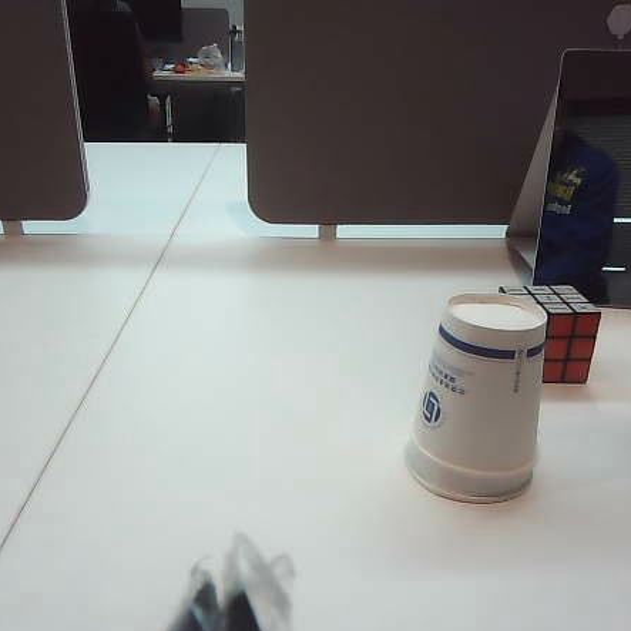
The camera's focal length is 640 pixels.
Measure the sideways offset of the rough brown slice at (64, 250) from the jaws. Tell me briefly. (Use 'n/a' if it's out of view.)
n/a
